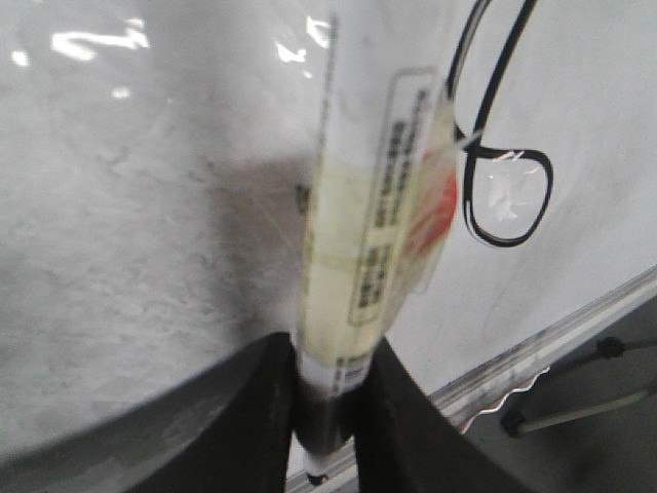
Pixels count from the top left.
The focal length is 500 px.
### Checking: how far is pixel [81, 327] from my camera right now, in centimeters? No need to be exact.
8

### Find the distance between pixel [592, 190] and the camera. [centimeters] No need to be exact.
19

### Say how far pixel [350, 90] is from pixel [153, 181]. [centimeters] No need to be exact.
3

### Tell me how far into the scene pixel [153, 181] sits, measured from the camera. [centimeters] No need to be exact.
8

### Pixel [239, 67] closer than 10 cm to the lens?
Yes.

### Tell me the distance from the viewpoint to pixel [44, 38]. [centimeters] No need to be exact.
6

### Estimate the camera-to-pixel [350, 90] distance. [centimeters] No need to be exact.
6

